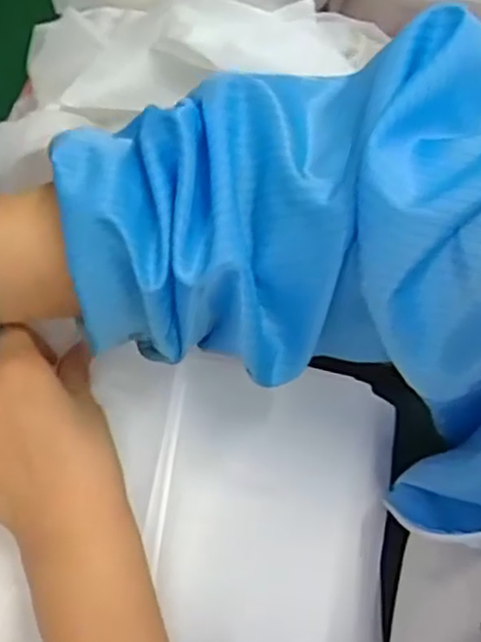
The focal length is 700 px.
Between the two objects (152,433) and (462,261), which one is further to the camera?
(152,433)

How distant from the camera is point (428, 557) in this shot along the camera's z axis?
0.336 metres

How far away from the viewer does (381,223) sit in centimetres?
27.8

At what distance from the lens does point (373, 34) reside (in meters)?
0.535

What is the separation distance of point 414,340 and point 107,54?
0.282m

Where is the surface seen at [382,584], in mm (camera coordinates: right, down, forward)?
(74, 140, 378)

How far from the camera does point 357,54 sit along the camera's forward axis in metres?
0.519

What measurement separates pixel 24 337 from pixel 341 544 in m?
0.205

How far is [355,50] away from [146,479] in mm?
343

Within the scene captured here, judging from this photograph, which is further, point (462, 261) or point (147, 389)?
point (147, 389)

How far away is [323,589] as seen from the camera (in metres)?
0.371

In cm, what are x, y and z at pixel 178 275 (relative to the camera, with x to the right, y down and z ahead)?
(-2.8, -2.0, 30.4)

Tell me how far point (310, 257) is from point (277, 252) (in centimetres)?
1.6

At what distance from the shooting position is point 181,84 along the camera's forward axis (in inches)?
17.38

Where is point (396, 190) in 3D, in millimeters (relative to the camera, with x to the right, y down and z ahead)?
(58, -49, 272)

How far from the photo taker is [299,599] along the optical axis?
366mm

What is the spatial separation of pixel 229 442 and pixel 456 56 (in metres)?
0.226

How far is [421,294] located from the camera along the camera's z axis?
29.8cm

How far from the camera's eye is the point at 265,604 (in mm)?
361

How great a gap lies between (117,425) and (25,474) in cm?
8.8
